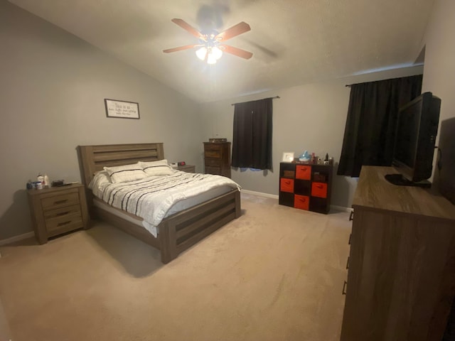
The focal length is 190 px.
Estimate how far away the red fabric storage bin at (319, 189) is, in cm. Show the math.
Opposite edges: (311, 190), (327, 190)
Actual size: about 28.3 cm
Apparent size = 327 - 311 = 16 px
Depth = focal length * actual size / apparent size = 190 * 28.3 / 16 = 336.1 cm
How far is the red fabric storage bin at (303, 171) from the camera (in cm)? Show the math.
Opposite edges: (295, 172), (311, 172)
Actual size: about 28.8 cm
Apparent size = 311 - 295 = 16 px
Depth = focal length * actual size / apparent size = 190 * 28.8 / 16 = 342.0 cm
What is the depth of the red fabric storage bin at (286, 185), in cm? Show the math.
Opposite edges: (286, 178), (286, 192)
Actual size: about 27.8 cm
Apparent size = 192 - 178 = 14 px
Depth = focal length * actual size / apparent size = 190 * 27.8 / 14 = 377.3 cm
